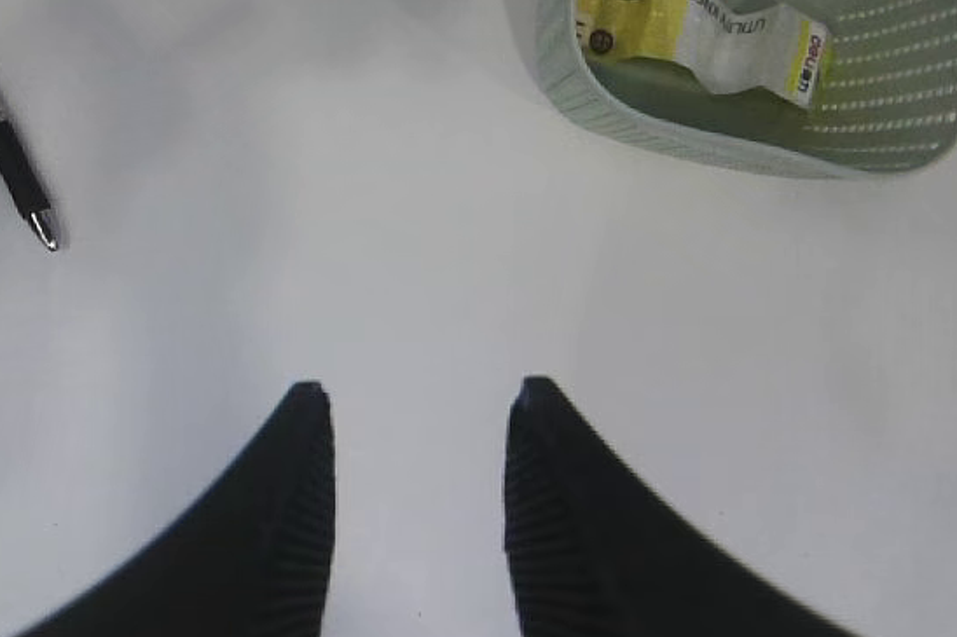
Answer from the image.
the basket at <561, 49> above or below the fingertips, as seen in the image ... above
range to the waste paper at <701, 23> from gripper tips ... 28.6 cm
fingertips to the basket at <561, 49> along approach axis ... 19.7 cm
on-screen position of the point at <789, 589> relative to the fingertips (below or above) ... below
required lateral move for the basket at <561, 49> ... right
